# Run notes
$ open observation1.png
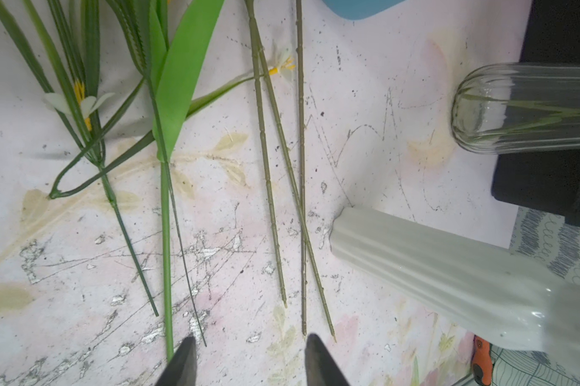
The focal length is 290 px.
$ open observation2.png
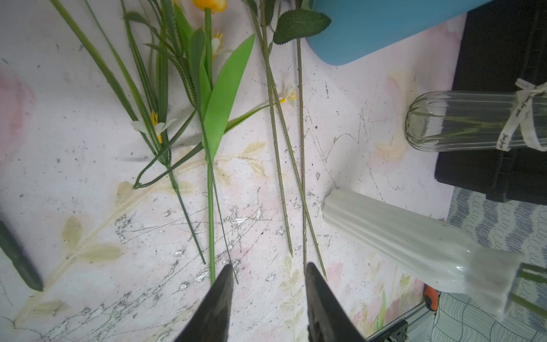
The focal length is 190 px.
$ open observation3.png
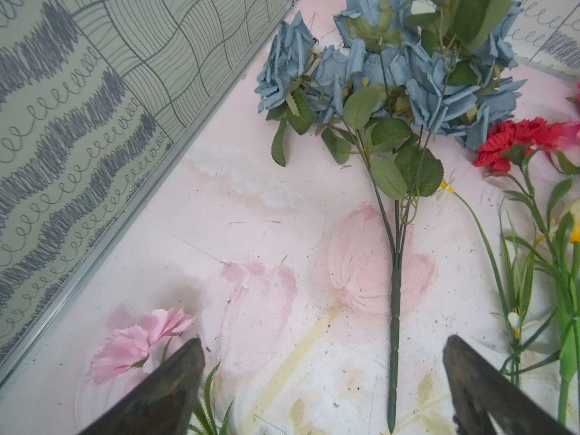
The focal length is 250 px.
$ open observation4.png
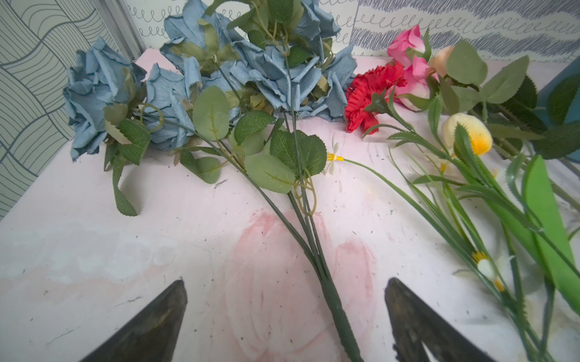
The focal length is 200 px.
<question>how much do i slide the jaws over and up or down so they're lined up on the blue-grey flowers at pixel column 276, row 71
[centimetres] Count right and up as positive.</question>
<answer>-0.9, 8.3</answer>
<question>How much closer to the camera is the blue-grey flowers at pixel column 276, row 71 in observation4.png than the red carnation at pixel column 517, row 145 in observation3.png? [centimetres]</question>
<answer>5.4</answer>
